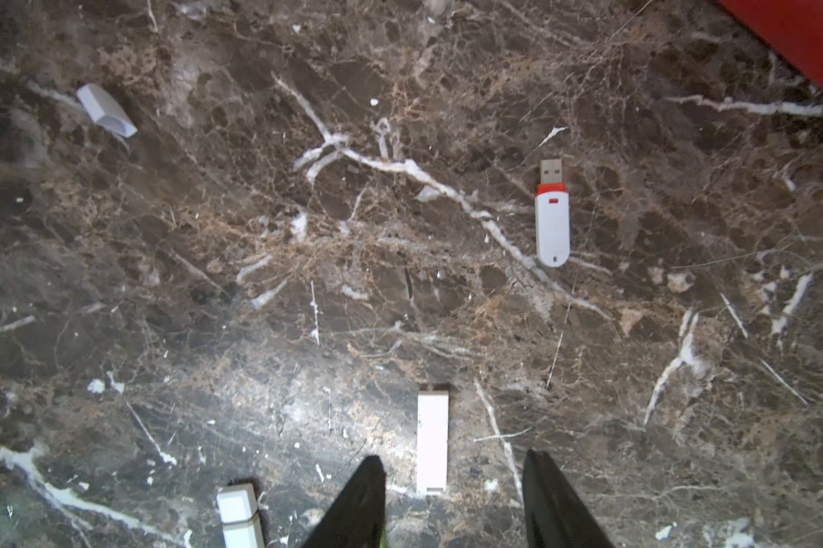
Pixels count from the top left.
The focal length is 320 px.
Is the small white cap located at [237, 503] narrow enough to go between the gripper's fingers at their full opening of 50 mm?
Yes

left or right: which way does the usb drive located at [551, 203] go to reach the small white cap located at [237, 503]?
left

The white bar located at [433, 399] doesn't move. Which way, right or left, does the small white cap located at [237, 503] need to travel in the image to reach it?
right

Which vertical direction in the frame gets the usb drive over to the white bar?
down

Regarding the picture, is the usb drive down or up from the small white cap located at [237, 503]?
up

